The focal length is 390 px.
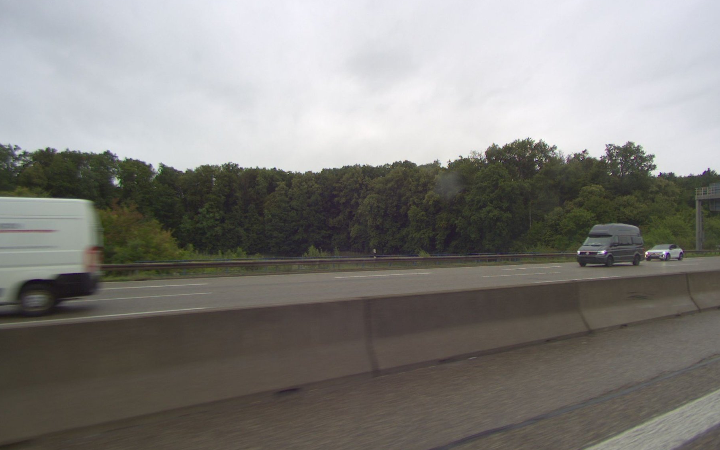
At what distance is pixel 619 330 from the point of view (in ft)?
21.3

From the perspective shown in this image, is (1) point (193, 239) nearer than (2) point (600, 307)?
No

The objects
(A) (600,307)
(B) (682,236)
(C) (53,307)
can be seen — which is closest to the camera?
(A) (600,307)

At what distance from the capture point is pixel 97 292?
347 inches

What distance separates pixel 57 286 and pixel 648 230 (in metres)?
76.3

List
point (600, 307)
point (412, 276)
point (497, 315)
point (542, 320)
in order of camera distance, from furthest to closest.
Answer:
1. point (412, 276)
2. point (600, 307)
3. point (542, 320)
4. point (497, 315)

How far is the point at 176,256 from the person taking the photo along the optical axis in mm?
9636

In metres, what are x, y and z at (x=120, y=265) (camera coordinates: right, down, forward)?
(-5.49, 0.90, 9.02)

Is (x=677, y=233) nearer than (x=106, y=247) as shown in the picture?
No

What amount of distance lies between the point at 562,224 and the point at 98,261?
82.6 metres

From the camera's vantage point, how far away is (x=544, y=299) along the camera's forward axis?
19.7 ft

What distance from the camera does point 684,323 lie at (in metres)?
6.69

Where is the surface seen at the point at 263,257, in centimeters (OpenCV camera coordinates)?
(-540, 176, 2209)

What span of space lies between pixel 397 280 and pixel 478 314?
9.46 metres

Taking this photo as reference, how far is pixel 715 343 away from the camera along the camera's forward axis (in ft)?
17.6

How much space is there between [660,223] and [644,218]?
7.31m

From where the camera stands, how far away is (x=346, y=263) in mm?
24536

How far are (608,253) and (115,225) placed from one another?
2935cm

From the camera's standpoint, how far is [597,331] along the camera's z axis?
6.20 m

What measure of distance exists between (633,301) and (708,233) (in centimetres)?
8615

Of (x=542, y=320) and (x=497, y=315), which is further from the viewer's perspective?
(x=542, y=320)

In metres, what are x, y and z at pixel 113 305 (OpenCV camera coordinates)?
(-5.67, 1.77, 9.06)

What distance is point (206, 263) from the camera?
9955mm
